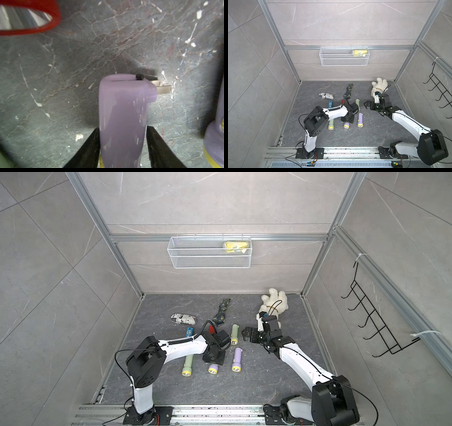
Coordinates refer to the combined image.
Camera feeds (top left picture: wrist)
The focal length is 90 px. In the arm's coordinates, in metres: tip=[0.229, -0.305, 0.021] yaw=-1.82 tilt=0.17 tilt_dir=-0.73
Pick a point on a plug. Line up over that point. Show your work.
Plug: at (163, 88)
Spot straight below the gripper: (123, 128)
Offset right in the image ≈ 0.036 m
Offset up in the image ≈ 0.043 m
Image right, in the arm's axes = (cos(yaw), sin(yaw)) = (cos(-1.82), sin(-1.82)) = (-0.247, -0.969)
Image up, in the arm's axes = (-sin(yaw), cos(yaw)) = (0.969, -0.247)
Move = offset right · image right + offset up · image up = 0.036 · (-0.247, -0.969) + 0.043 · (0.969, -0.247) = (0.033, -0.046) m
New position = tip + move = (0.229, -0.305) + (0.033, -0.046) = (0.262, -0.351) m
Length of the move = √(0.033² + (-0.046)²) = 0.057 m
Lined up before the move (within 0.02 m)? 0.057 ≥ 0.02, so no
